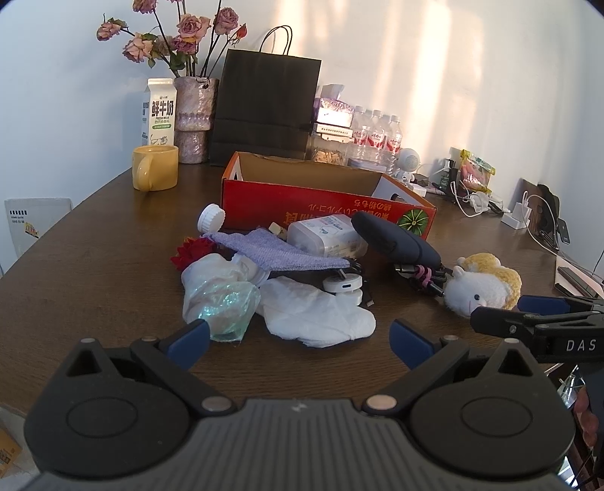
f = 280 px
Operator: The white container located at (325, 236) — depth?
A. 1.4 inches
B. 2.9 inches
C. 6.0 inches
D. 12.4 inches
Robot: D
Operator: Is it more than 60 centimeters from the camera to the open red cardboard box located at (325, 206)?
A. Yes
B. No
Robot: B
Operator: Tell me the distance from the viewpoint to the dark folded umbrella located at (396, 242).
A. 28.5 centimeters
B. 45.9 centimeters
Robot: A
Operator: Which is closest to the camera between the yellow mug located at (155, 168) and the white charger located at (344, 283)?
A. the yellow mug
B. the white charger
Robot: B
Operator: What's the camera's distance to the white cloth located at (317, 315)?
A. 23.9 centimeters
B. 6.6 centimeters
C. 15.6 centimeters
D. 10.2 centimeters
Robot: A
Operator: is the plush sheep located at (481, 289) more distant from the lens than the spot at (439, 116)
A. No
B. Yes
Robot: A
